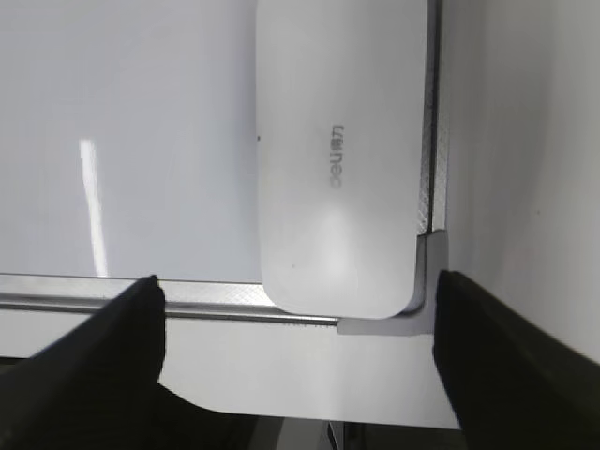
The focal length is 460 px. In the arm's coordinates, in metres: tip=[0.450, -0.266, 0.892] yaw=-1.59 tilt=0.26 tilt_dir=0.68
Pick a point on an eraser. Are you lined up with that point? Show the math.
Eraser: at (337, 159)
Where the gripper would land: (321, 235)
Gap right in the image ≈ 0.005 m
Gap up in the image ≈ 0.030 m
Image right, in the arm's axes = (cos(yaw), sin(yaw)) = (cos(-1.59), sin(-1.59)) = (-0.019, -1.000)
Image up, in the arm's axes = (-sin(yaw), cos(yaw)) = (1.000, -0.019)
Move = gap right × image right + gap up × image up = 0.005 × (-0.019, -1.000) + 0.030 × (1.000, -0.019) = (0.030, -0.006) m
New position = tip + move = (0.450, -0.266) + (0.030, -0.006) = (0.480, -0.272) m
Distance to move = √(0.030² + (-0.006)²) = 0.031 m
Lined up (within 0.02 m)? 0.031 ≥ 0.02, so no
